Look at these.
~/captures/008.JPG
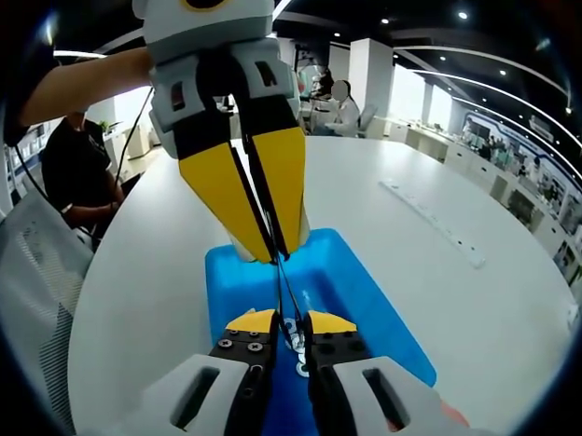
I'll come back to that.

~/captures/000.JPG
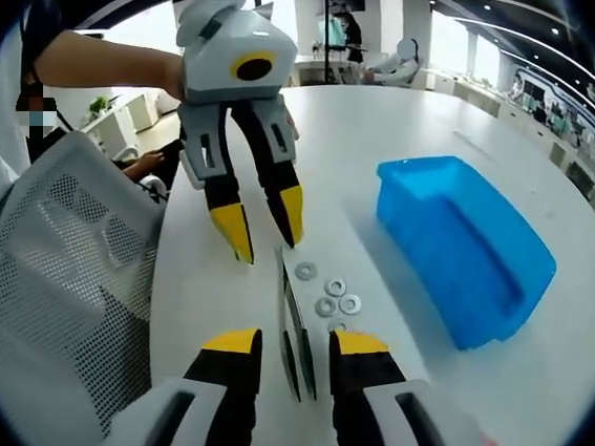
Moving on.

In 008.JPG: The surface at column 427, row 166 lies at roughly 25 inches from the camera.
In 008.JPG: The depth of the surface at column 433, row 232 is 11 inches.
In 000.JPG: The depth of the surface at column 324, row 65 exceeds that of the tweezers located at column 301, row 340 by 65 inches.
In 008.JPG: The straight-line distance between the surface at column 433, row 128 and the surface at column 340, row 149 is 202 inches.
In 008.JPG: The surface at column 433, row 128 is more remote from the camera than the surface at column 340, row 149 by 122 inches.
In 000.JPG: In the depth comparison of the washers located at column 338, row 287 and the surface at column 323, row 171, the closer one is the washers located at column 338, row 287.
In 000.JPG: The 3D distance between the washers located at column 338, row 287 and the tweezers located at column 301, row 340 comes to 2 inches.
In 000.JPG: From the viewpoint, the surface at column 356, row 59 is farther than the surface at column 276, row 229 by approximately 63 inches.
